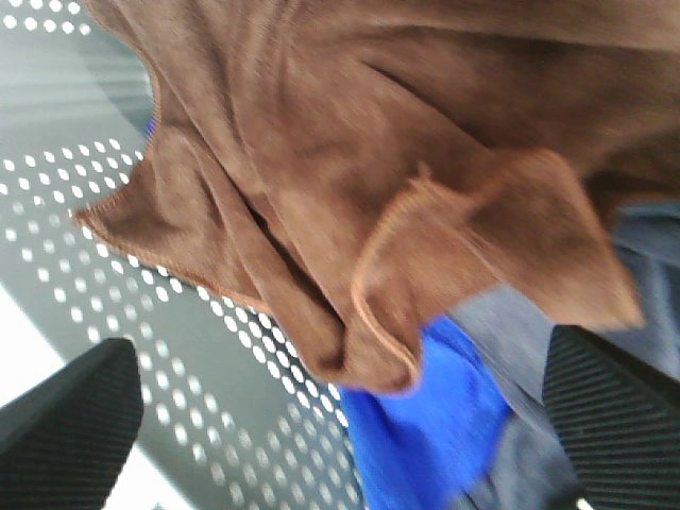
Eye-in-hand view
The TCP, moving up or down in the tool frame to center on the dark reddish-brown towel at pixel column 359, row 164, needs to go 21mm up.
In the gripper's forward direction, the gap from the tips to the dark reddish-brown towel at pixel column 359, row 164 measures 114mm.
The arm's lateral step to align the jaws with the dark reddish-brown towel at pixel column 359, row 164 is 11mm right.
